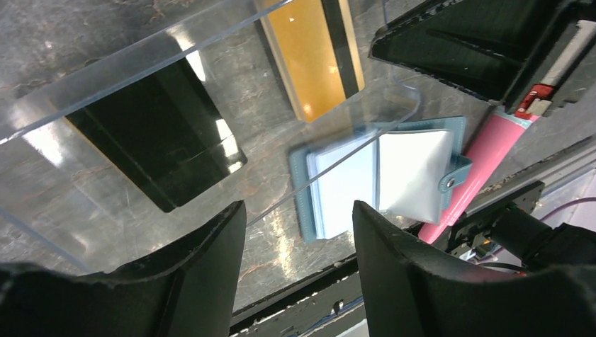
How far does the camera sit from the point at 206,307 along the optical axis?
0.286 feet

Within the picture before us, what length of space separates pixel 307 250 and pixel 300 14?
219 millimetres

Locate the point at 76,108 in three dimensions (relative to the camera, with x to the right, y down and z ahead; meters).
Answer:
(-0.116, -0.031, 0.162)

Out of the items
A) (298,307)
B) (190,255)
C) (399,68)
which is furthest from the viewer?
(298,307)

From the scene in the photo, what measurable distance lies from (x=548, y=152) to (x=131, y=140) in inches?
21.96

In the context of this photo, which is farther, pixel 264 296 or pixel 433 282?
pixel 264 296

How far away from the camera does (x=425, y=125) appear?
258 mm

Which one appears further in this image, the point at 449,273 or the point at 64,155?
the point at 64,155

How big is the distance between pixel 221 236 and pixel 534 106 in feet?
0.52

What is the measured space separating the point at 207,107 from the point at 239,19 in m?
0.06

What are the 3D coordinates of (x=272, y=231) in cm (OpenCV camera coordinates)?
(-2.3, 5.7, 27.8)

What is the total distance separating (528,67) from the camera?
0.476 ft

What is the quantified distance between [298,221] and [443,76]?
0.568 ft

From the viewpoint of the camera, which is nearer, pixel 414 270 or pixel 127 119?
pixel 414 270

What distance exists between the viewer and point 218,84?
195 mm

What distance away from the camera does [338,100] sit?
228mm

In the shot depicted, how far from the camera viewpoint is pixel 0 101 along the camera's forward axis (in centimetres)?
15.3

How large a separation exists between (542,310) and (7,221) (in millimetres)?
245

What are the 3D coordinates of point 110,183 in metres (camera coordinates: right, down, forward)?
(-0.119, 0.009, 0.195)

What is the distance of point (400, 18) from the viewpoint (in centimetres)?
17.3

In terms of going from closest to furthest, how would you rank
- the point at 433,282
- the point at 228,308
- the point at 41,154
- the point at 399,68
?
1. the point at 433,282
2. the point at 228,308
3. the point at 41,154
4. the point at 399,68

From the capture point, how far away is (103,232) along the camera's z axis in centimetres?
20.8

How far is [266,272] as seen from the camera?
0.30m
